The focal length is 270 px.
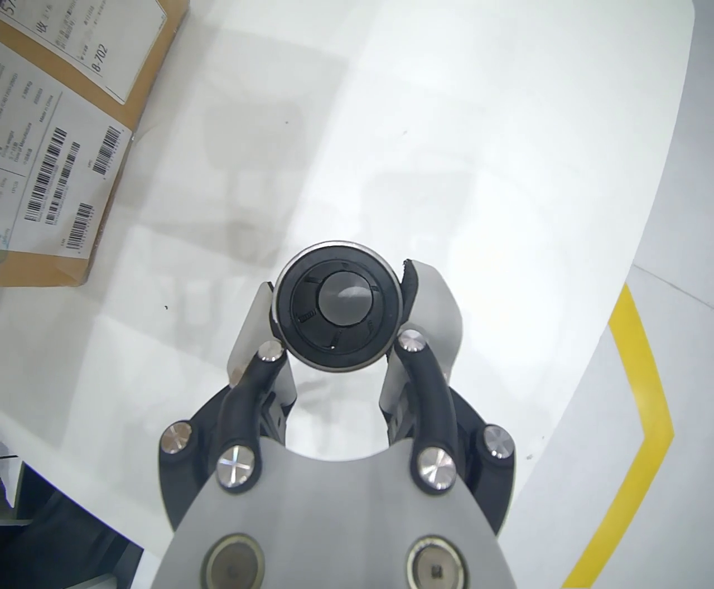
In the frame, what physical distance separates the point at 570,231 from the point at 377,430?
0.18m

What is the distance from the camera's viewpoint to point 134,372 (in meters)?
0.19

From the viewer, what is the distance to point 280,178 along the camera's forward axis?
0.596 feet

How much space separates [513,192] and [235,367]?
185 millimetres

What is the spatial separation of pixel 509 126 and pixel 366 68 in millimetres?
104

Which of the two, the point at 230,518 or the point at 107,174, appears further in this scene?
the point at 107,174

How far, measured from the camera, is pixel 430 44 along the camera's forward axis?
17.1 cm

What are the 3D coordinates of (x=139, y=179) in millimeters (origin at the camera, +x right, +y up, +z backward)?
(-153, 77, -192)

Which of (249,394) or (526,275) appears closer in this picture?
(249,394)

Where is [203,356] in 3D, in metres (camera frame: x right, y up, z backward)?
(-0.099, -0.052, -0.186)

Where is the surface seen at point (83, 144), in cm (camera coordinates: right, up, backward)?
(-17.0, 9.0, -16.2)

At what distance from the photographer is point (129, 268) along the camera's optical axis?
0.19m

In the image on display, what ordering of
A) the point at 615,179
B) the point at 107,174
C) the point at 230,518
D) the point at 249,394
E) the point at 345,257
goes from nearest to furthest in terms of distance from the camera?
the point at 230,518 → the point at 249,394 → the point at 345,257 → the point at 615,179 → the point at 107,174

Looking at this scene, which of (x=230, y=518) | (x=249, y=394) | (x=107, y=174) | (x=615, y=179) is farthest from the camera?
(x=107, y=174)

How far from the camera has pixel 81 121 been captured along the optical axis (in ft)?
0.51

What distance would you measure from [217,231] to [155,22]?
152mm

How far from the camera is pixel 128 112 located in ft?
0.59

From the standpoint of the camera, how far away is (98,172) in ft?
0.58

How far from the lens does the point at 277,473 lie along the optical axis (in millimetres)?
57

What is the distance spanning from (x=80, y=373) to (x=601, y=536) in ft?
4.34

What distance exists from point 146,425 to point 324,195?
0.696ft

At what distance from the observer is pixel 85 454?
0.641 feet

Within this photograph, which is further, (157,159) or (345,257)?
(157,159)
